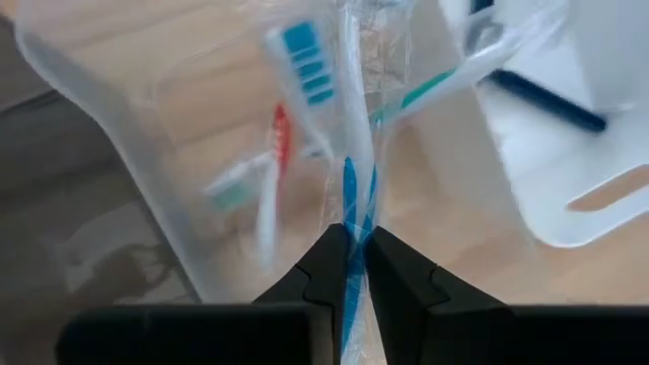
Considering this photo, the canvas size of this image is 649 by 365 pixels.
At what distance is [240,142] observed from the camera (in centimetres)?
19.1

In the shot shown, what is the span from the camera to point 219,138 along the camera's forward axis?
0.190 metres

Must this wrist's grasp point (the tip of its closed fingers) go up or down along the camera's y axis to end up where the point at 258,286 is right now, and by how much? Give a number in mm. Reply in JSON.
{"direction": "down", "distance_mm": 43}

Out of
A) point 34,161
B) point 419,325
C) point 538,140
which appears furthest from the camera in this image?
point 538,140

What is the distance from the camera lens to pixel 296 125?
191 millimetres

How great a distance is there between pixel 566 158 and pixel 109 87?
288 millimetres

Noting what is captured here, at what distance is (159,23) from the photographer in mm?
179

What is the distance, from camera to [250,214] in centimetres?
19.5

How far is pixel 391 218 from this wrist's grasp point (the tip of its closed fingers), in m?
0.105

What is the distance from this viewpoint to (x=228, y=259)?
197 millimetres

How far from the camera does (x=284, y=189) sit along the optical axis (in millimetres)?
196

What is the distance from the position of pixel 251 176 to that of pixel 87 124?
0.093 meters

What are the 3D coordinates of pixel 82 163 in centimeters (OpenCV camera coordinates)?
(-13.5, -1.2, 18.0)

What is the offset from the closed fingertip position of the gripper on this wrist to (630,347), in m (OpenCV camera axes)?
(0.023, -0.001, -0.074)

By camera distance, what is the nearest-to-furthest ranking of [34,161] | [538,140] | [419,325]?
[419,325], [34,161], [538,140]

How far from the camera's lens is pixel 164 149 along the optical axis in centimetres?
18.6

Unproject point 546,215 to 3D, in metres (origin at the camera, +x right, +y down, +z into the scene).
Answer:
(0.150, 0.020, 0.222)

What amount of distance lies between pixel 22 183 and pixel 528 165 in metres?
0.302

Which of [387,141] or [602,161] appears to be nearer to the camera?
[387,141]

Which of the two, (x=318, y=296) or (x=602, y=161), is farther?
(x=602, y=161)

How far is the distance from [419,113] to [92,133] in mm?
187

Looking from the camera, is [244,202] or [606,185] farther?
[606,185]

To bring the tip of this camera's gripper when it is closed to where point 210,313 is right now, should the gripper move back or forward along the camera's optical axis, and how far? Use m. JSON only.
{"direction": "back", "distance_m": 0.074}

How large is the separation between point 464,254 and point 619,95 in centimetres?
14.2

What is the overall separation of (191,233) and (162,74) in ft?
0.301

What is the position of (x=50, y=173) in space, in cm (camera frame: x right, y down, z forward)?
(-15.2, -0.6, 17.8)

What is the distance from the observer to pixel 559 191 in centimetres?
22.2
